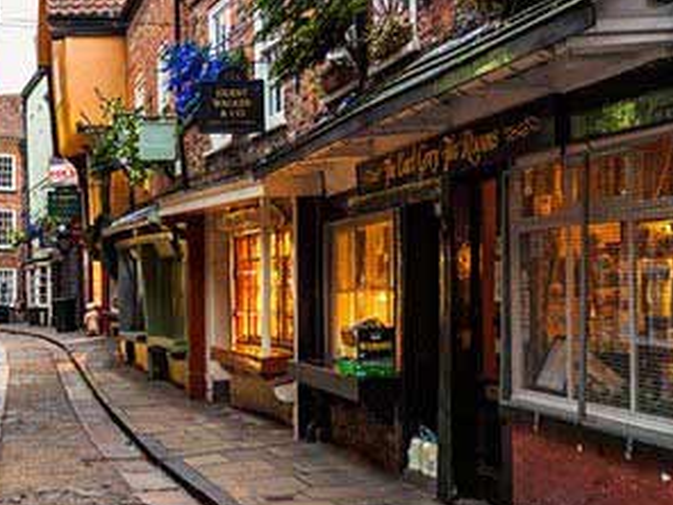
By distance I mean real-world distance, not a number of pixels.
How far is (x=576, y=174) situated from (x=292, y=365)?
7.01 m

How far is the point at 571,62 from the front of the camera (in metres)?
6.95

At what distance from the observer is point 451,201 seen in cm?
1001

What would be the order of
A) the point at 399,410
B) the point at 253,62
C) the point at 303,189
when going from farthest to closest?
the point at 253,62 → the point at 303,189 → the point at 399,410

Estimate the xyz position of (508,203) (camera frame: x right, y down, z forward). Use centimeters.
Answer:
(115, -33, 898)

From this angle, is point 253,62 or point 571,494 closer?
point 571,494

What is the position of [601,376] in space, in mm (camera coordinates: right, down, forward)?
(1530, 716, 7820)

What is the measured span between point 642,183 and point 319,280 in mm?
6920

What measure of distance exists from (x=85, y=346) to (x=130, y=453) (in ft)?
64.9

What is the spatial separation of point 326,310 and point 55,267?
3966 centimetres

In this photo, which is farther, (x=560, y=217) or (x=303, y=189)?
(x=303, y=189)

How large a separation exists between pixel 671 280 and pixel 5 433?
1120 cm

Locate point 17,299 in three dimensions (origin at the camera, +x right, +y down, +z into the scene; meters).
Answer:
(-14.87, 2.17, 61.80)

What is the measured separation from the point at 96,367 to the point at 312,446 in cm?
1350

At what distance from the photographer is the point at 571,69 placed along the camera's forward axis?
724 cm

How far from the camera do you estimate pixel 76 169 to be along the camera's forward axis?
117 feet

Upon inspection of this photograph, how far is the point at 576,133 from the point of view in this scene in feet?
25.8

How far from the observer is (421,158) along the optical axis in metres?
10.6

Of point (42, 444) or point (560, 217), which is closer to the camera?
point (560, 217)

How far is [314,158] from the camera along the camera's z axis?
441 inches

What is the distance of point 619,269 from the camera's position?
7.65 metres

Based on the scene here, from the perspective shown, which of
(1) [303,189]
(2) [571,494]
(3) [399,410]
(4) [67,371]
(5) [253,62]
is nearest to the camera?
(2) [571,494]

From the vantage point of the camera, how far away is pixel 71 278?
46389 millimetres
